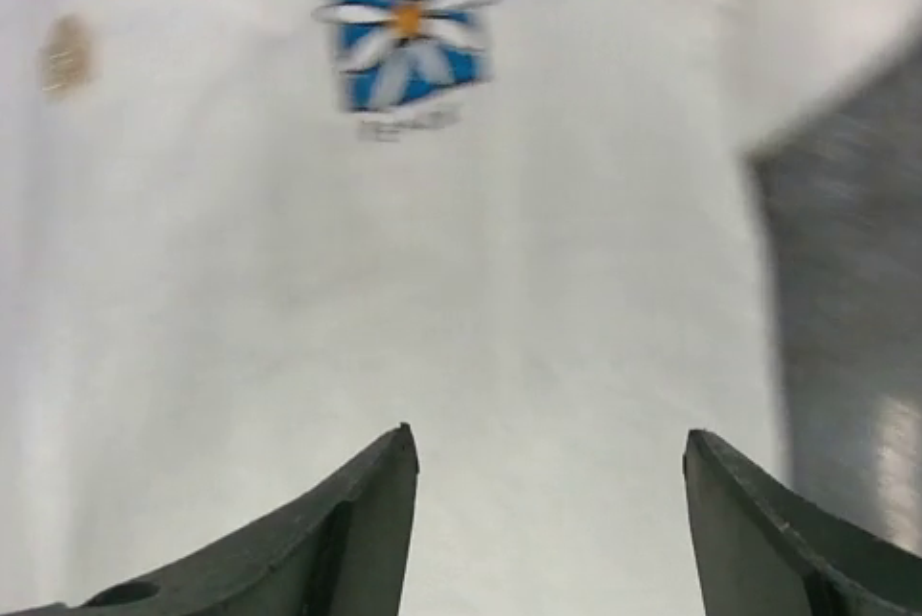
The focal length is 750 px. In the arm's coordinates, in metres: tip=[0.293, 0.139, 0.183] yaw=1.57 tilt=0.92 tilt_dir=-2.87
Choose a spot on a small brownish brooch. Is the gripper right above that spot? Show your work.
Small brownish brooch: pixel (66, 56)
Spot straight below the gripper: (688, 397)
Error right in the picture ~ -0.340 m
Error up in the picture ~ 0.184 m
Picture right, in the arm's axes = (cos(yaw), sin(yaw)) = (cos(1.57), sin(1.57)) = (0.001, 1.000)
Picture up, in the arm's axes = (-sin(yaw), cos(yaw)) = (-1.000, 0.001)
Move = error right * picture right + error up * picture up = -0.340 * (0.001, 1.000) + 0.184 * (-1.000, 0.001) = (-0.184, -0.340) m
Goal = tip + move = (0.293, 0.139) + (-0.184, -0.340) = (0.109, -0.201) m
Length of the move = sqrt((-0.184)**2 + (-0.340)**2) = 0.387 m
Lined up (within 0.02 m)? 0.387 >= 0.02, so no
